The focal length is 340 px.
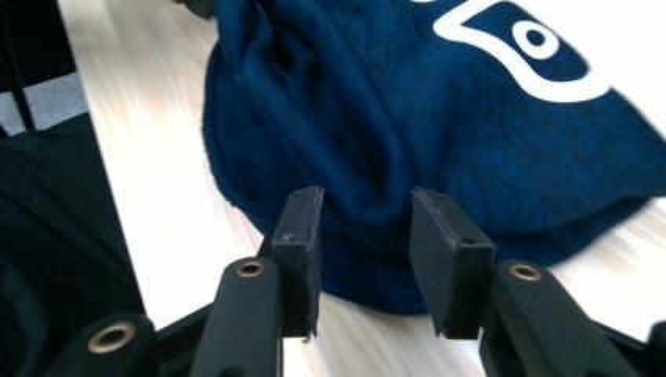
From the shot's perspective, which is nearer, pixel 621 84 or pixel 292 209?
pixel 292 209

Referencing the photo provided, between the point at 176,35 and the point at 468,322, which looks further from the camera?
the point at 176,35

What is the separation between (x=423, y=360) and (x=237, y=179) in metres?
0.11

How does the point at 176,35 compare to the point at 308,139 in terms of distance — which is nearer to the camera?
the point at 308,139

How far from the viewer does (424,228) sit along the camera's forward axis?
88mm

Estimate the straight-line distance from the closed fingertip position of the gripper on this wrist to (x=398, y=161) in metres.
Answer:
0.03

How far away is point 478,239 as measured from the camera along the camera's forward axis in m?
0.07

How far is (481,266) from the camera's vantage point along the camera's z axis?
7.1 centimetres

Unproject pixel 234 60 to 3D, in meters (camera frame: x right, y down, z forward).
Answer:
(-0.046, -0.061, 0.162)

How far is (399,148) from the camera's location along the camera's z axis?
0.14 m

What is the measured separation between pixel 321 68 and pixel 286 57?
0.02 m

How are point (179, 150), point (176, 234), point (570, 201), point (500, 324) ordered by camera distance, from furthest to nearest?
point (179, 150)
point (176, 234)
point (570, 201)
point (500, 324)

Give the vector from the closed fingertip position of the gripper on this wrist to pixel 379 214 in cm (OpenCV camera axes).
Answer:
(0.8, 0.3, 1.3)

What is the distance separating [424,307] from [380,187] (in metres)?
0.05

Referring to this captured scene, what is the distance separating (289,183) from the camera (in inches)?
6.53

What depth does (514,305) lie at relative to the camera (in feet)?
0.19

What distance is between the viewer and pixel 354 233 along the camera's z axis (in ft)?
0.43

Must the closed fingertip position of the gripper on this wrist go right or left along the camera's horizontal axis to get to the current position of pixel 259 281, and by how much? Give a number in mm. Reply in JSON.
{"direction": "left", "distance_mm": 22}

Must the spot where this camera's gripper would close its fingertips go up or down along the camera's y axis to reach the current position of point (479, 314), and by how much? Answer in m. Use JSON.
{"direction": "down", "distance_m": 0.020}

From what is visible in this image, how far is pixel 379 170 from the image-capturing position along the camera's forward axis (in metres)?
0.14

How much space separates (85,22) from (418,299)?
0.36 metres

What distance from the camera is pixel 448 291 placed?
0.241 feet

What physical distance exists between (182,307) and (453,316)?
121 millimetres

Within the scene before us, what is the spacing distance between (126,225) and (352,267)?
12.1 centimetres

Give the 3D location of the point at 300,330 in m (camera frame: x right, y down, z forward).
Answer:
(-0.007, 0.031, 0.075)

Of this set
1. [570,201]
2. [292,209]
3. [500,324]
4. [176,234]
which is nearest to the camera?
[500,324]

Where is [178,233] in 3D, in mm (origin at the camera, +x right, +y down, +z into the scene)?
(-77, 23, 171)
